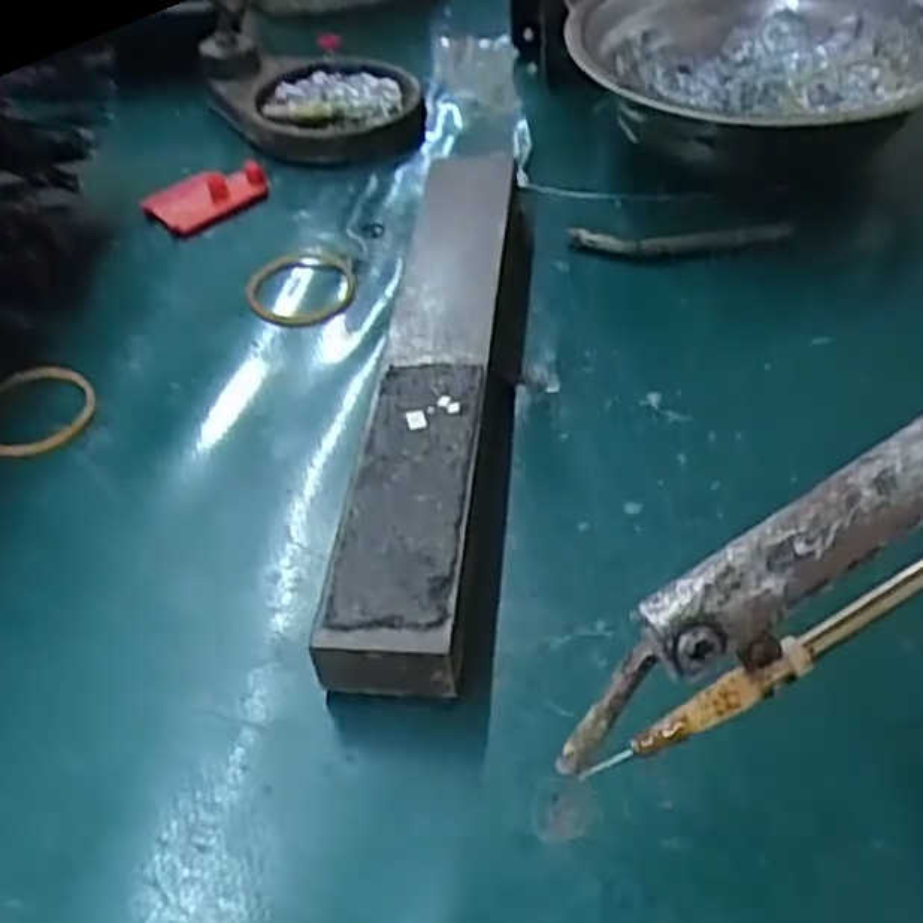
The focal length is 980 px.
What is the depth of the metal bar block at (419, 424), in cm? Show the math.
Opposite edges: (480, 156), (377, 695)
Real size ≈ 14.6 cm
Size in pixels = sqrt((480 - 377)^2 + (695 - 156)^2) = 549 px
Distance from the camera = focal length * real size / size in pixels = 980 * 14.6 / 549 = 26.1 cm
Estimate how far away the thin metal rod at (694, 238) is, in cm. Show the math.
Opposite edges: (568, 241), (791, 235)
Real size ≈ 6.9 cm
Size in pixels = sqrt((791 - 568)^2 + (241 - 235)^2) = 223 px
Distance from the camera = focal length * real size / size in pixels = 980 * 6.9 / 223 = 30.3 cm
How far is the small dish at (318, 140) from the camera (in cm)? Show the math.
Opposite edges: (210, 103), (425, 103)
Real size ≈ 8.5 cm
Size in pixels = 425 - 210 = 215 px
Distance from the camera = focal length * real size / size in pixels = 980 * 8.5 / 215 = 38.7 cm
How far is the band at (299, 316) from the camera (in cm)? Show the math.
Opposite edges: (245, 287), (356, 287)
Real size ≈ 3.5 cm
Size in pixels = 356 - 245 = 111 px
Distance from the camera = focal length * real size / size in pixels = 980 * 3.5 / 111 = 30.9 cm
